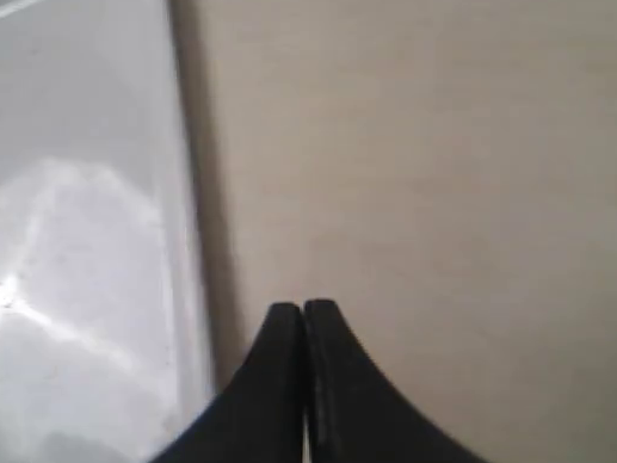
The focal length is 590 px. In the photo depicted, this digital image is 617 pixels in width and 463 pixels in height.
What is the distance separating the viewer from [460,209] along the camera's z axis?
192 millimetres

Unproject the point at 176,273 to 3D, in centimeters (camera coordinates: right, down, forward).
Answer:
(-4.9, 1.6, 22.0)

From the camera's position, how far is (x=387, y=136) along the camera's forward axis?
0.205m

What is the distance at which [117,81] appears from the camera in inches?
9.82

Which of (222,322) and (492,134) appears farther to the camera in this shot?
(222,322)

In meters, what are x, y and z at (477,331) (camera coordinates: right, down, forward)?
(0.051, 0.030, 0.183)

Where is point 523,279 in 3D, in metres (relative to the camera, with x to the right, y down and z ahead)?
(0.065, 0.014, 0.181)

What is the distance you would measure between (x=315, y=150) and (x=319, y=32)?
0.048m

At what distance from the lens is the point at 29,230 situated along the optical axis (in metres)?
0.251

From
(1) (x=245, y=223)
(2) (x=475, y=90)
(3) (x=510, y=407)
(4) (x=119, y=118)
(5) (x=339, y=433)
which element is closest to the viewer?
(5) (x=339, y=433)

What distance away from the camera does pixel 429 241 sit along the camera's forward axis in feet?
0.635

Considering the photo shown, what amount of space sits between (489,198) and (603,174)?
1.29 inches

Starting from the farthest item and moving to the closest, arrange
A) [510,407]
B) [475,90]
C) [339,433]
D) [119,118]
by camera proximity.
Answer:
[119,118] → [475,90] → [510,407] → [339,433]

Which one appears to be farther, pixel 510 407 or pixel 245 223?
pixel 245 223

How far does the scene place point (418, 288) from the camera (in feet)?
0.630

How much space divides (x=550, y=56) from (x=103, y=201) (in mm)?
176

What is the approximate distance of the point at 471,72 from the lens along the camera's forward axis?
19.9 cm

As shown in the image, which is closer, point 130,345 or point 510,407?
point 510,407

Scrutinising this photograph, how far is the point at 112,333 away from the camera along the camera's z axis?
226mm

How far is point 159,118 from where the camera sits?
0.774 feet

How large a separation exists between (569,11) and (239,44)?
0.122m

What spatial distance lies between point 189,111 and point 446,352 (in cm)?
13.5
